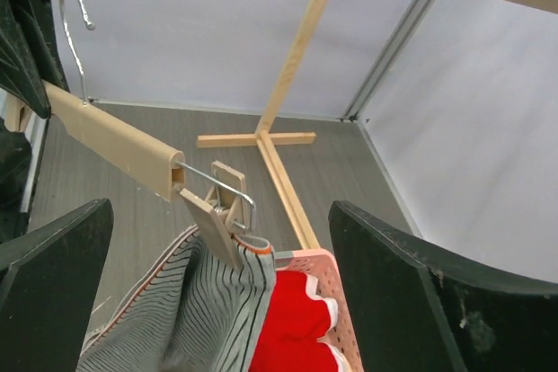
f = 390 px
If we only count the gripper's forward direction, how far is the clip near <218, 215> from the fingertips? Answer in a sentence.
The fingertips would draw level with the clip near <218, 215> after a forward move of 0.6 in.

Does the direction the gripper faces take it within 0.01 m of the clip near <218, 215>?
no

